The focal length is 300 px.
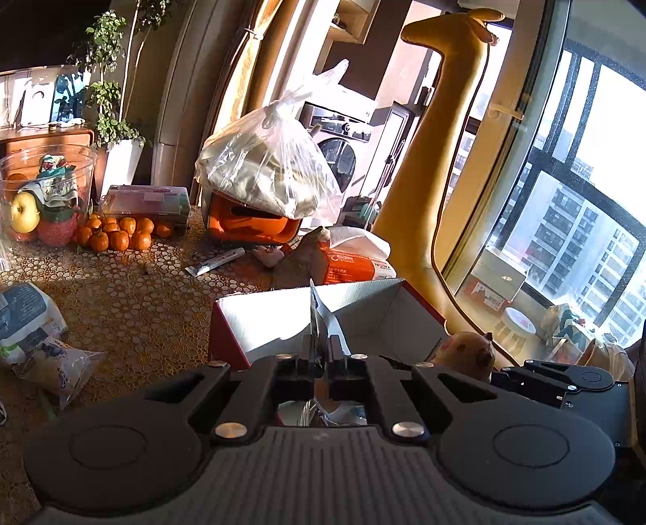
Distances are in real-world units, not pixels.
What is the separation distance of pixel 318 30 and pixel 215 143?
1320mm

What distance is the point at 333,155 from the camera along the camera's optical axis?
1915 mm

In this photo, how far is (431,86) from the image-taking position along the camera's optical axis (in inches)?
88.25

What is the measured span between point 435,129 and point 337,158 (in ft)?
4.596

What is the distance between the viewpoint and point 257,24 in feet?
3.652

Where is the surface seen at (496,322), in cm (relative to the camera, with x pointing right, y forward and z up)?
(127.1, 188.8, -38.1)

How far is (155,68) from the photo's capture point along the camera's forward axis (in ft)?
4.043

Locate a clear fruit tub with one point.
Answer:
(45,194)

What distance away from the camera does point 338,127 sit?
5.876 ft

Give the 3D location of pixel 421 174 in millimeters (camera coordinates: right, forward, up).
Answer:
(243, 671, 227)

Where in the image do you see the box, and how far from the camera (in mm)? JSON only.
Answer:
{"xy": [363, 307], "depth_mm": 425}

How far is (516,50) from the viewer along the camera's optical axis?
62.2 centimetres

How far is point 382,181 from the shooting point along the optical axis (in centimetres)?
259.1

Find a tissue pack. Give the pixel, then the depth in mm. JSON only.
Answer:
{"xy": [355, 263], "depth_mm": 513}

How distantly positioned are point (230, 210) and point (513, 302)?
2.173 m

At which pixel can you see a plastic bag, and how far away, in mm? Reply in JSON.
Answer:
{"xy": [267, 178], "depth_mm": 491}

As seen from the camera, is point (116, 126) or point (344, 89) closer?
point (116, 126)

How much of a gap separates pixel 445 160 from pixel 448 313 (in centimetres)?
37.2

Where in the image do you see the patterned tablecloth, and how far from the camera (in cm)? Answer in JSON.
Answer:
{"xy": [133, 307], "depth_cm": 36.4}

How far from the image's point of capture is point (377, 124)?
2106 millimetres

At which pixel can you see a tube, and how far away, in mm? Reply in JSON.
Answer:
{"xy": [216, 261], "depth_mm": 507}

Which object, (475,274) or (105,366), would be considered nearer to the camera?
(105,366)

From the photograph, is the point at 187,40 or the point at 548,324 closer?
the point at 187,40
